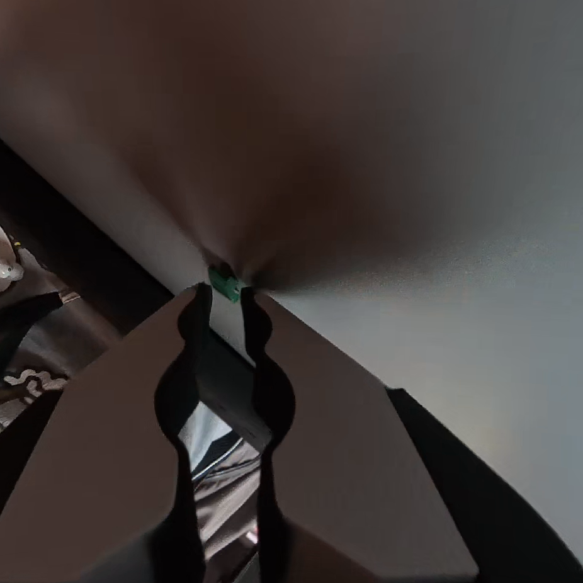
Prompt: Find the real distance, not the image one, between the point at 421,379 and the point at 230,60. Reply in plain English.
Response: That's roughly 8.6 cm.

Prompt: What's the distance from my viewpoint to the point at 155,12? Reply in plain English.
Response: Estimated at 8.5 cm.

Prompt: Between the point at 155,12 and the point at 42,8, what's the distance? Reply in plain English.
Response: It's about 4.0 cm.

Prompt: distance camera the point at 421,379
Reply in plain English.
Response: About 12.9 cm.

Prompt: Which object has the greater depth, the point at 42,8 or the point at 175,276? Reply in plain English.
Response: I think the point at 175,276.

